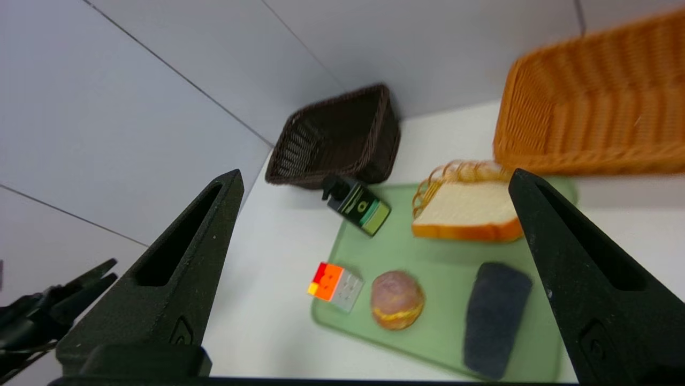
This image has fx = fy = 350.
Prompt: To drag the round brown bun across to the dark bottle, does it go up or down in the image?
Response: Up.

Prompt: which direction does the orange basket located at (591, 121) need to be dragged to reach the dark bottle, right or left?
Response: Left.

Prompt: Fingers open to 29 millimetres. Is the round brown bun too wide for them? Return a boolean.
Response: True

